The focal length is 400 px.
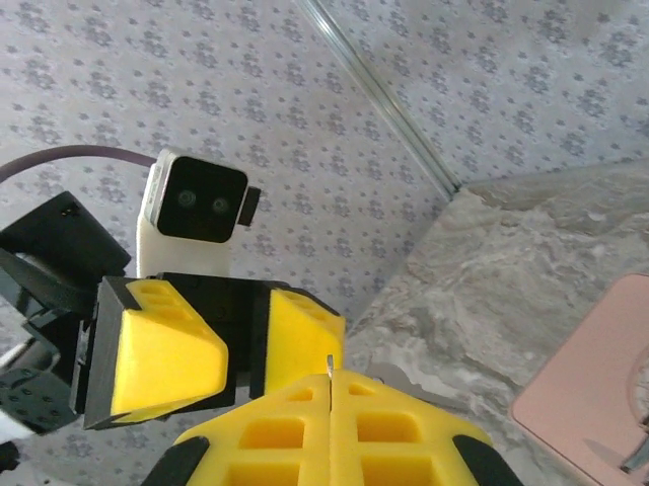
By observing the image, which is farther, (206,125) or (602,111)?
(206,125)

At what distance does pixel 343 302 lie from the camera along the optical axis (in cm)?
85.9

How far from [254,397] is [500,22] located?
2.076ft

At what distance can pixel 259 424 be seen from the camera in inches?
2.81

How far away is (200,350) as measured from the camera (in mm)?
125

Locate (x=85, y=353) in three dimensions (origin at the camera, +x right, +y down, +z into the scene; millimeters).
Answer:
(-107, 49, 174)

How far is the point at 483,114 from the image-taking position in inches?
29.11

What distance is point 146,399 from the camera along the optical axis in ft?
0.406

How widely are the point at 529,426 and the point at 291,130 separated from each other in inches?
25.66

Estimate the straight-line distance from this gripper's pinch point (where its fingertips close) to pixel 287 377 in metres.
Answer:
0.097

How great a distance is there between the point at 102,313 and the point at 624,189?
65.7cm

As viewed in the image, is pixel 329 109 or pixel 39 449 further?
pixel 329 109

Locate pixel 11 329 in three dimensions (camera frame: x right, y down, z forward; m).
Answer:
(-0.485, 0.133, 0.605)

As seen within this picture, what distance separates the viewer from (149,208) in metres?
0.197

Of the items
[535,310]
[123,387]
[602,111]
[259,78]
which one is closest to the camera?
[123,387]

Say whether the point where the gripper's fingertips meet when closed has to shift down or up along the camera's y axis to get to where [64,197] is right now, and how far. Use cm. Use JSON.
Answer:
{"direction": "up", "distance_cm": 6.2}

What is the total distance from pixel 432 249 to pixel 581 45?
404 mm

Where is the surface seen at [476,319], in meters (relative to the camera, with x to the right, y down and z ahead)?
(0.217, 0.110, 0.570)

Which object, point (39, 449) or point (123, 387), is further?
point (39, 449)

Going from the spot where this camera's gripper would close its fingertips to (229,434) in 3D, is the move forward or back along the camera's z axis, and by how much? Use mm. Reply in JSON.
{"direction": "back", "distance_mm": 28}

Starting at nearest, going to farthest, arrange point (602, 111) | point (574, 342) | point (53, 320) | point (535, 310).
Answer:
point (53, 320)
point (574, 342)
point (535, 310)
point (602, 111)

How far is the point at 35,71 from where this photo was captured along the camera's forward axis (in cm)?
61.8

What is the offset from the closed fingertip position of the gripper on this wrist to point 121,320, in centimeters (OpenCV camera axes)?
(-6.9, -1.0, 3.7)

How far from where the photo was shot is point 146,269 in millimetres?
202

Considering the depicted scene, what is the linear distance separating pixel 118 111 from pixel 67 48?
118mm

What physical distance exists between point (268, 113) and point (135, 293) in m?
0.686

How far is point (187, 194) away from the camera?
0.645ft
